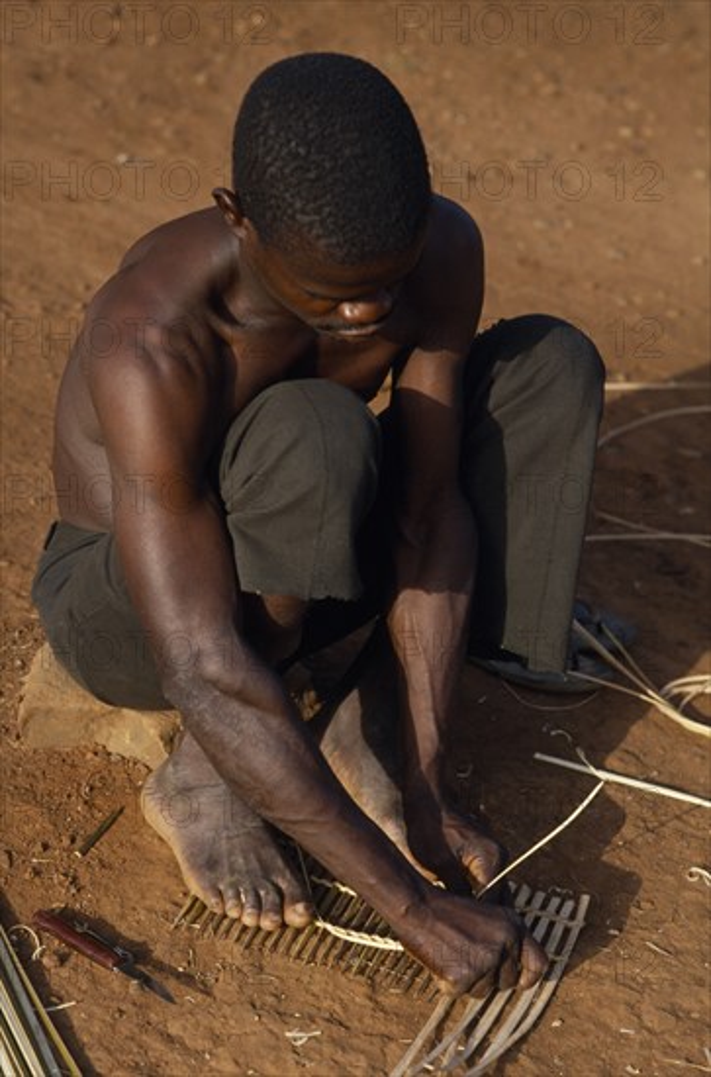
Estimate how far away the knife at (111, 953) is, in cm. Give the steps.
Edge pixels: (36, 912), (172, 997)
True size across the line of sight ≈ 26.0 cm
Size in the image = √((172 - 36)² + (997 - 912)²) = 160 px
Focal length ≈ 1640 px
Depth = focal length · true size / size in the image = 1640 · 26.0 / 160 = 266.5 cm
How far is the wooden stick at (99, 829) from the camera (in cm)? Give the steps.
Edge pixels: (122, 806), (76, 856)
True size across the line of sight ≈ 12.3 cm
Size in the image = √((122 - 76)² + (856 - 806)²) = 68 px
Depth = focal length · true size / size in the image = 1640 · 12.3 / 68 = 296.6 cm
